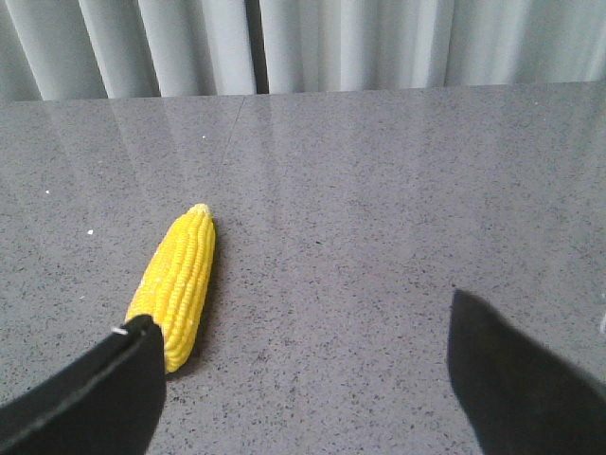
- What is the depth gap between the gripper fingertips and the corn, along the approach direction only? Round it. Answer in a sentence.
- Ignoring sideways offset, the corn is ahead of the fingertips along the gripper's pointing direction by 0.20 m.
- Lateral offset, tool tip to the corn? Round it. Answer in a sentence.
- The left/right gap between the gripper fingers and the corn measures 0.10 m left.
